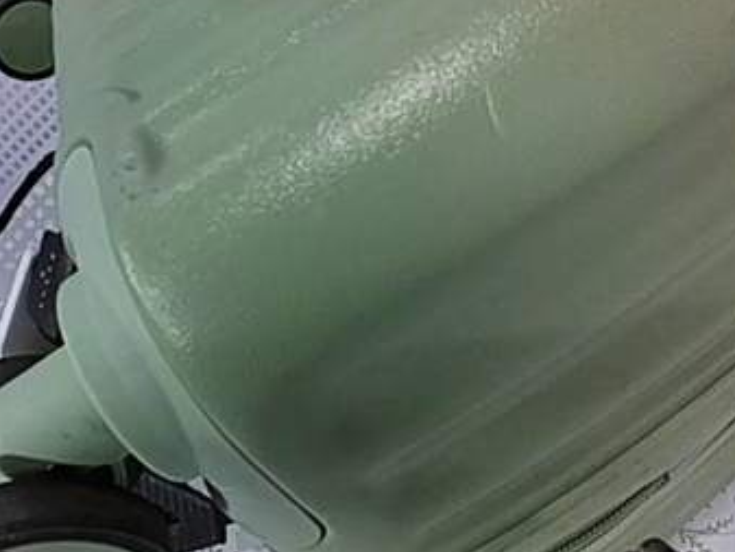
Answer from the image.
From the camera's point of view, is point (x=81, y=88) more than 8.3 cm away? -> yes
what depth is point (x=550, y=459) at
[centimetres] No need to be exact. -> The depth is 15 cm.
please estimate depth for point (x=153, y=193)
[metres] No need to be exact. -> Approximately 0.12 m.
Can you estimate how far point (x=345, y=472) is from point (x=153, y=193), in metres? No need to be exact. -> Somewhere around 0.06 m.
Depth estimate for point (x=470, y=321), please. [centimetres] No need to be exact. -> Roughly 12 cm from the viewpoint.
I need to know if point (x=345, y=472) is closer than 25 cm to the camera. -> yes
